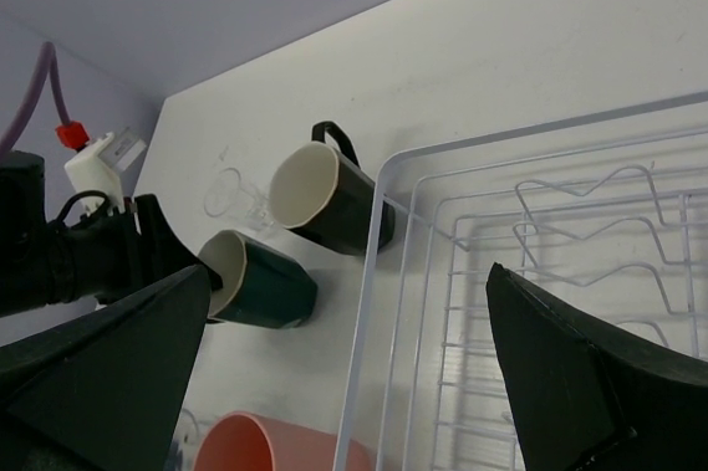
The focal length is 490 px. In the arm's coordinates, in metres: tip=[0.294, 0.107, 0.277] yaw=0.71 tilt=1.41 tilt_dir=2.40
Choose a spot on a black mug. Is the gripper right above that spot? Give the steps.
Black mug: pixel (321, 192)
Where the gripper would land: (589, 390)
Offset right in the picture ≈ -0.155 m
Offset up in the picture ≈ 0.160 m
Picture right, in the arm's axes = (cos(yaw), sin(yaw)) = (cos(0.71), sin(0.71)) = (0.758, 0.652)
Picture up, in the arm's axes = (-sin(yaw), cos(yaw)) = (-0.652, 0.758)
Move = offset right × picture right + offset up × picture up = -0.155 × (0.758, 0.652) + 0.160 × (-0.652, 0.758) = (-0.222, 0.020) m
New position = tip + move = (0.294, 0.107) + (-0.222, 0.020) = (0.072, 0.127) m
Length of the move = √((-0.222)² + 0.020²) = 0.223 m
Lined up (within 0.02 m)? 0.223 ≥ 0.02, so no
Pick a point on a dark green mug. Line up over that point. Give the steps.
Dark green mug: pixel (269, 291)
Where the gripper would land: (589, 390)
Offset right in the picture ≈ -0.242 m
Offset up in the picture ≈ 0.099 m
Picture right, in the arm's axes = (cos(yaw), sin(yaw)) = (cos(0.71), sin(0.71)) = (0.758, 0.652)
Picture up, in the arm's axes = (-sin(yaw), cos(yaw)) = (-0.652, 0.758)
Move = offset right × picture right + offset up × picture up = -0.242 × (0.758, 0.652) + 0.099 × (-0.652, 0.758) = (-0.248, -0.083) m
New position = tip + move = (0.294, 0.107) + (-0.248, -0.083) = (0.046, 0.024) m
Length of the move = √((-0.248)² + (-0.083)²) = 0.262 m
Lined up to begin with (within 0.02 m)? 0.262 ≥ 0.02, so no
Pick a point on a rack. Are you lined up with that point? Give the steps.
Rack: pixel (620, 208)
Where the gripper would land: (589, 390)
Offset right in the picture ≈ 0.048 m
Offset up in the picture ≈ 0.128 m
Picture right, in the arm's axes = (cos(yaw), sin(yaw)) = (cos(0.71), sin(0.71)) = (0.758, 0.652)
Picture up, in the arm's axes = (-sin(yaw), cos(yaw)) = (-0.652, 0.758)
Move = offset right × picture right + offset up × picture up = 0.048 × (0.758, 0.652) + 0.128 × (-0.652, 0.758) = (-0.047, 0.128) m
New position = tip + move = (0.294, 0.107) + (-0.047, 0.128) = (0.247, 0.235) m
Length of the move = √((-0.047)² + 0.128²) = 0.136 m
Lined up (within 0.02 m)? 0.136 ≥ 0.02, so no
